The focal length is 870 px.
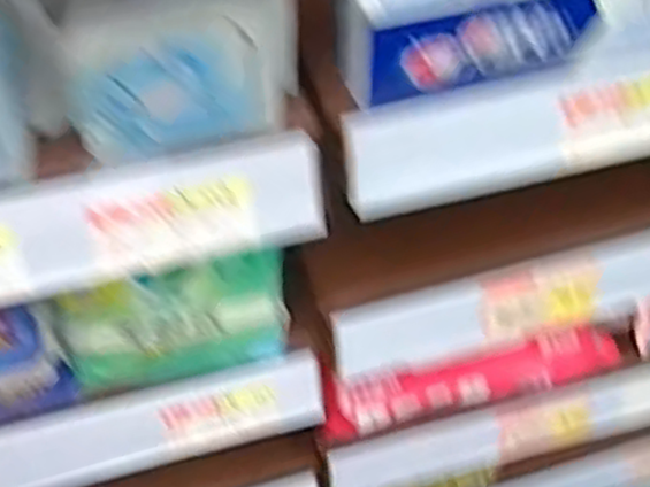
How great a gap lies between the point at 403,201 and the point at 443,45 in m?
0.071

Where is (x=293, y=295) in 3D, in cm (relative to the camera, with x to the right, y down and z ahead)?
(-1.8, 3.0, 49.7)

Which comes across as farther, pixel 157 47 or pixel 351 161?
pixel 351 161

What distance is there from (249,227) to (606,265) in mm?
256

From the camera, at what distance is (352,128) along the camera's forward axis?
1.178ft

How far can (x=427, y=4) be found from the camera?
0.332m

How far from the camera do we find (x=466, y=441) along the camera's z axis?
2.126ft

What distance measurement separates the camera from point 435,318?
494 mm

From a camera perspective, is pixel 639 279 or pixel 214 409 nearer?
pixel 214 409

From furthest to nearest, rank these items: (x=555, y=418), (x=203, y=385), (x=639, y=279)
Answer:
1. (x=555, y=418)
2. (x=639, y=279)
3. (x=203, y=385)

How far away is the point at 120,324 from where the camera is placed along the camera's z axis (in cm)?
43.6

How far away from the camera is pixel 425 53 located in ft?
1.135

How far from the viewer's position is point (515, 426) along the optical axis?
65.7 centimetres

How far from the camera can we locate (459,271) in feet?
1.613

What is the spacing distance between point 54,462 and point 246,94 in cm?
26.1

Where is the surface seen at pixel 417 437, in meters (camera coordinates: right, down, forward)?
(0.067, 0.141, 0.634)

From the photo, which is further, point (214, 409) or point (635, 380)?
point (635, 380)

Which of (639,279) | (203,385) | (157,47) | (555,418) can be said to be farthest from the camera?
(555,418)

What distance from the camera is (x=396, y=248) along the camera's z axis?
48.6cm

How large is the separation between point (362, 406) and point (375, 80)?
11.49 inches

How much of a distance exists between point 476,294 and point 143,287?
18.9 centimetres

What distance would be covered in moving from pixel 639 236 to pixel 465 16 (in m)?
0.241

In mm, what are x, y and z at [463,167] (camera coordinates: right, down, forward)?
(61, -34, 380)
